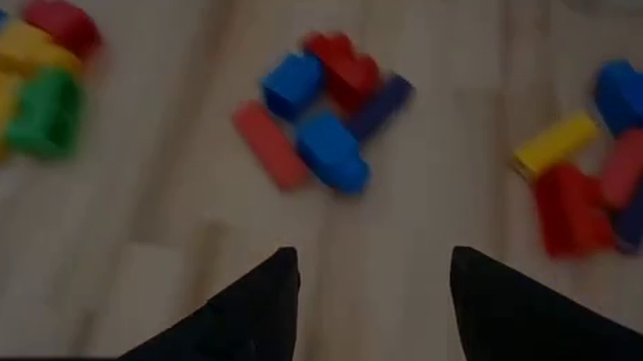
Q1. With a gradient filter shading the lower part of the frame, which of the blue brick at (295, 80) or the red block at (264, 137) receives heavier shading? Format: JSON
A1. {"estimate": "the red block"}

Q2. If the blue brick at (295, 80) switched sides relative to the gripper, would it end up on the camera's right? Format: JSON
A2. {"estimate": "yes"}

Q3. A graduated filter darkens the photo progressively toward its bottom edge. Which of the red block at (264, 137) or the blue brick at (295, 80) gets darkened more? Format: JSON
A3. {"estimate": "the red block"}

